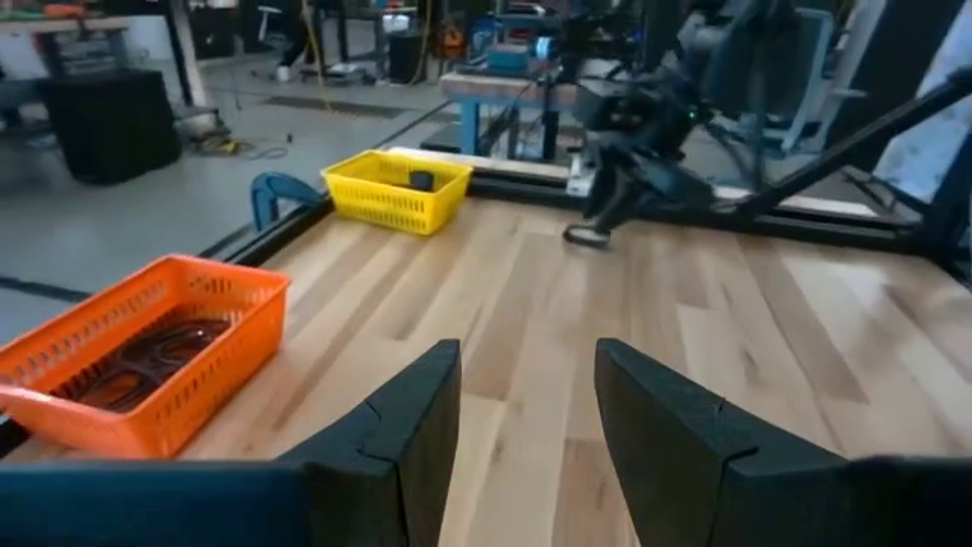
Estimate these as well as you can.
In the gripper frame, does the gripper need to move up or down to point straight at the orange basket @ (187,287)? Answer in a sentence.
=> For pointing at the orange basket @ (187,287), the required vertical shift in the gripper frame is down.
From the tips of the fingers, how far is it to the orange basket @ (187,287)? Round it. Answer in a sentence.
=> The gap from the gripper tips to the orange basket is around 37 cm.
